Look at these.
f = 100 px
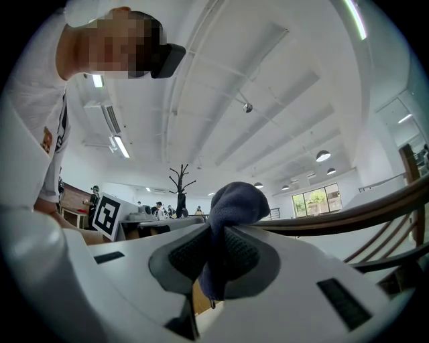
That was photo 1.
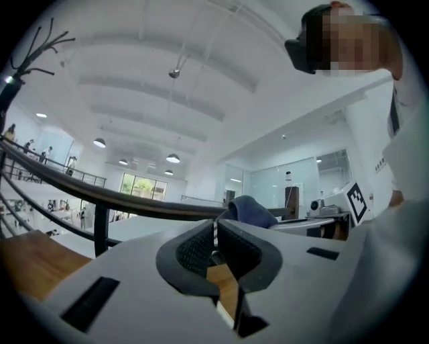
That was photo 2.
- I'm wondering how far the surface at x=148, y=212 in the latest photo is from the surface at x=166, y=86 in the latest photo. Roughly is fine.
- 3.9 m
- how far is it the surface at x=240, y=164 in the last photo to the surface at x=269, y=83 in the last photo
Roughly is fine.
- 3.5 m
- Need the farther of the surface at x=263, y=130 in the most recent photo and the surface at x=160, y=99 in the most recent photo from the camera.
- the surface at x=160, y=99 in the most recent photo
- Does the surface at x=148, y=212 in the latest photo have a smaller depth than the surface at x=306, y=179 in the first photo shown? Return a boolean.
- true
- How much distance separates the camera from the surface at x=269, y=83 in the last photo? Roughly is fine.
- 2.2 m
